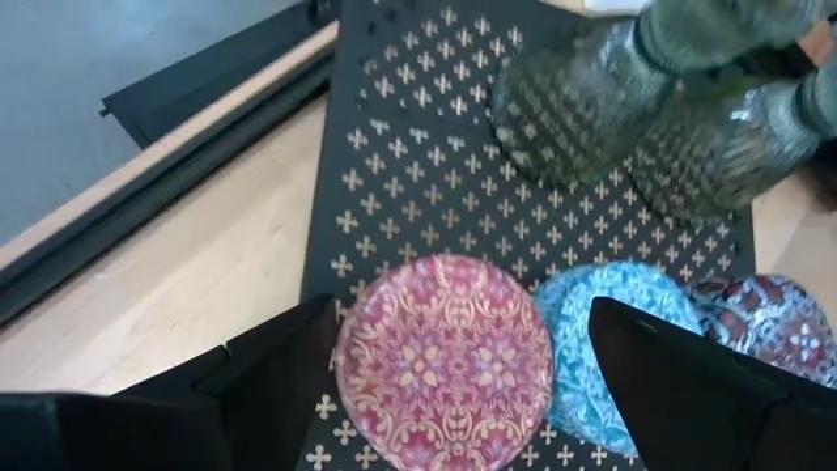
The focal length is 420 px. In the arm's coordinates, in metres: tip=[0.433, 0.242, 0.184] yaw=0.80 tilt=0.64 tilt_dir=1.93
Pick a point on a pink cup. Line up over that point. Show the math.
Pink cup: at (445, 360)
Where the gripper would land: (449, 315)
Offset right in the image ~ -0.001 m
Offset up in the image ~ -0.012 m
Image right, in the arm's axes = (cos(yaw), sin(yaw)) = (cos(0.80), sin(0.80)) = (0.697, 0.717)
Image up, in the arm's axes = (-sin(yaw), cos(yaw)) = (-0.717, 0.697)
Move = offset right * image right + offset up * image up = -0.001 * (0.697, 0.717) + (-0.012) * (-0.717, 0.697) = (0.008, -0.009) m
New position = tip + move = (0.433, 0.242) + (0.008, -0.009) = (0.441, 0.233) m
Distance to move = sqrt(0.008**2 + (-0.009)**2) = 0.012 m
Lined up before the move (within 0.02 m)? 0.012 < 0.02, so yes
